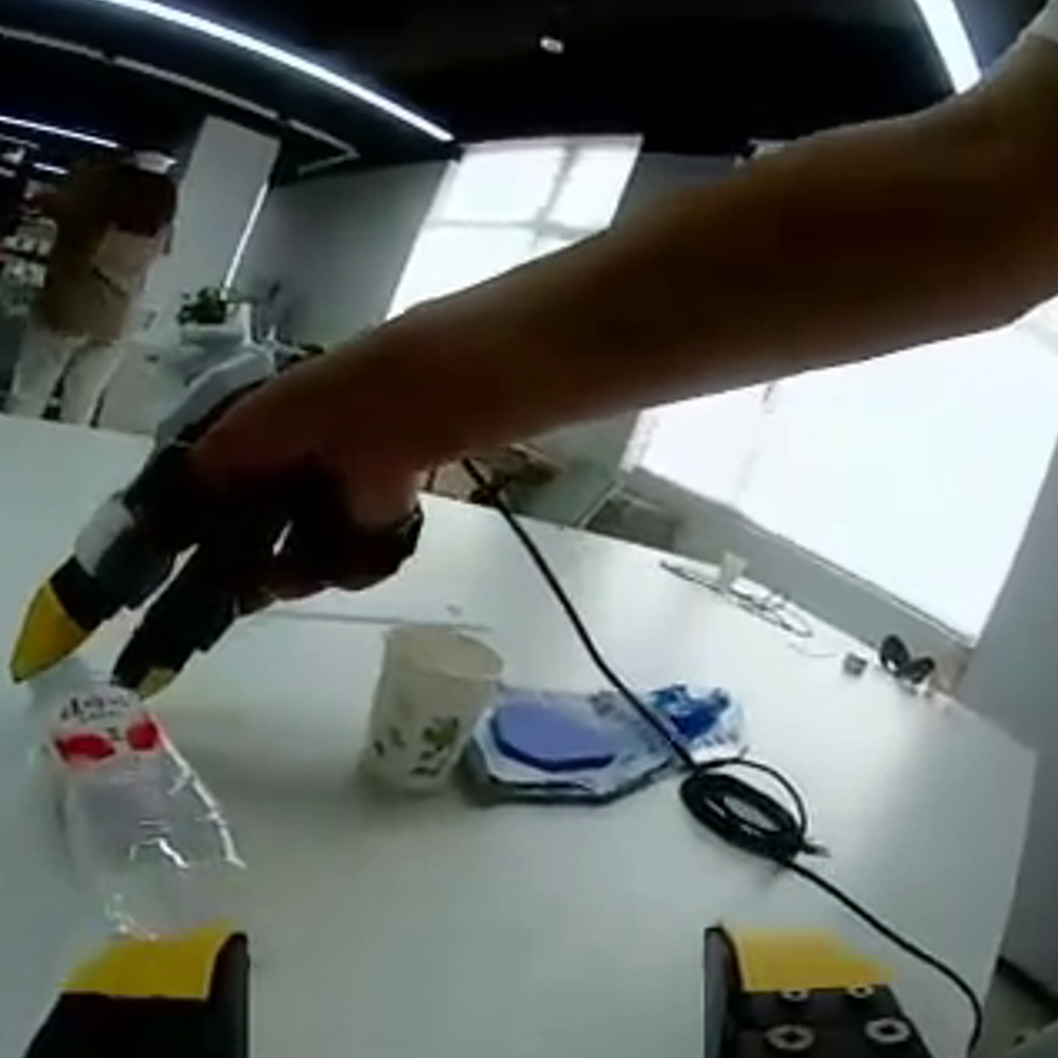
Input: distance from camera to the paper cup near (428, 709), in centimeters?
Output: 36.8cm
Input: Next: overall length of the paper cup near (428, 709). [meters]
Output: 0.100m
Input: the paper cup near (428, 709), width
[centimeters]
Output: 5.6cm
